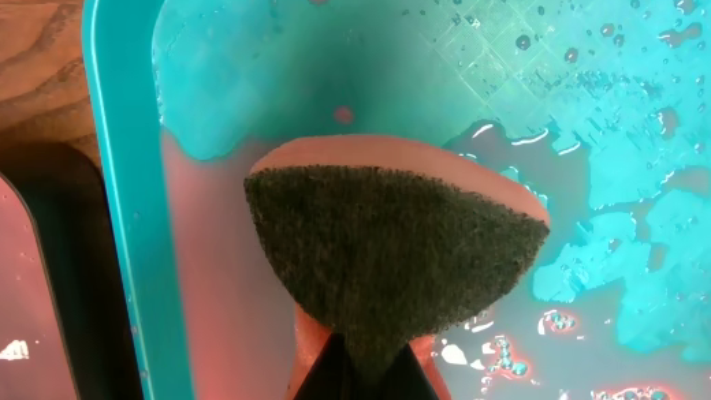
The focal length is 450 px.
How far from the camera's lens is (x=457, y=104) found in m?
0.146

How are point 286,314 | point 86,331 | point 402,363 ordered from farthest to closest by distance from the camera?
point 286,314 > point 86,331 > point 402,363

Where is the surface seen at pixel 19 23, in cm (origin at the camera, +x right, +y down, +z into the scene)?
(-11.5, -6.1, 15.3)

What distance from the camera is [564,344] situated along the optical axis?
0.169 m

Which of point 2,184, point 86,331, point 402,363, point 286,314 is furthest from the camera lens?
point 286,314

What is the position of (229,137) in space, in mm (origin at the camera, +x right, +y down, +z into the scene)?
(-44, -22, 156)

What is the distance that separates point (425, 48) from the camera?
142mm

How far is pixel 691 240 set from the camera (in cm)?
15.3

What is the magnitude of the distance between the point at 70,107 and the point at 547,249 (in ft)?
0.588

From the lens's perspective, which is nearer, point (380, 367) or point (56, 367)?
point (380, 367)

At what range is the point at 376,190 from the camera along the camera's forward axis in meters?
0.089

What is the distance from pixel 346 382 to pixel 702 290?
153 millimetres

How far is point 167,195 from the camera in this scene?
163mm

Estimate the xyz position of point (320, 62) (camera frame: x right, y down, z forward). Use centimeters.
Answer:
(-1.1, -4.5, 14.6)

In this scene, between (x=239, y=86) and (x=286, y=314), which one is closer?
(x=239, y=86)

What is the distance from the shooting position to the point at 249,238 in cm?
16.7

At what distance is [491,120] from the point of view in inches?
5.78

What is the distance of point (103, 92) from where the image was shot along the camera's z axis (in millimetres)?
139

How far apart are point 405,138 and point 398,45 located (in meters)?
0.030

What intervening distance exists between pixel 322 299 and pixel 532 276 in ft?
0.337

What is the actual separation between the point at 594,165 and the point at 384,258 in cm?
9.9

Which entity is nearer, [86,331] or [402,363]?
[402,363]

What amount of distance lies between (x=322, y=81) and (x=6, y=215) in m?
0.132
